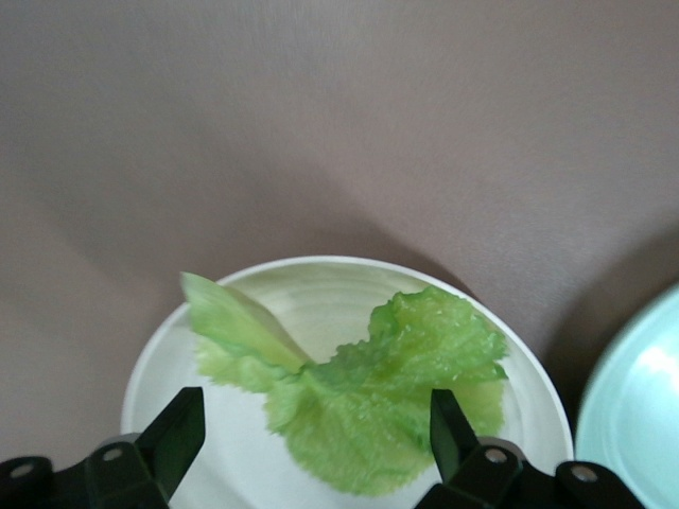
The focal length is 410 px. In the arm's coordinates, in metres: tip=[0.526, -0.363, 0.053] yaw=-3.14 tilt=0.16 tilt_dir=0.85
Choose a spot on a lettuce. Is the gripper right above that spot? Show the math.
Lettuce: at (383, 391)
Going straight down, the gripper lands at: (321, 398)
Gap right in the picture ≈ 0.026 m
Gap up in the picture ≈ 0.008 m
Picture right, in the arm's axes = (cos(yaw), sin(yaw)) = (cos(-3.14), sin(-3.14)) = (-1.000, -0.002)
Picture up, in the arm's axes = (-sin(yaw), cos(yaw)) = (0.002, -1.000)
Move = gap right × picture right + gap up × picture up = 0.026 × (-1.000, -0.002) + 0.008 × (0.002, -1.000) = (-0.026, -0.008) m
New position = tip + move = (0.526, -0.363) + (-0.026, -0.008) = (0.500, -0.371) m
Length of the move = √((-0.026)² + (-0.008)²) = 0.027 m
Lined up (within 0.02 m)? 0.027 ≥ 0.02, so no
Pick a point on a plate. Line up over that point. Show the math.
Plate: at (318, 286)
Going straight down, the gripper lands at: (321, 398)
Gap right in the picture ≈ -0.005 m
Gap up in the picture ≈ 0.042 m
Picture right, in the arm's axes = (cos(yaw), sin(yaw)) = (cos(-3.14), sin(-3.14)) = (-1.000, -0.002)
Picture up, in the arm's axes = (-sin(yaw), cos(yaw)) = (0.002, -1.000)
Move = gap right × picture right + gap up × picture up = -0.005 × (-1.000, -0.002) + 0.042 × (0.002, -1.000) = (0.005, -0.042) m
New position = tip + move = (0.526, -0.363) + (0.005, -0.042) = (0.531, -0.405) m
Length of the move = √(0.005² + (-0.042)²) = 0.042 m
Already lined up (within 0.02 m)? 0.042 ≥ 0.02, so no
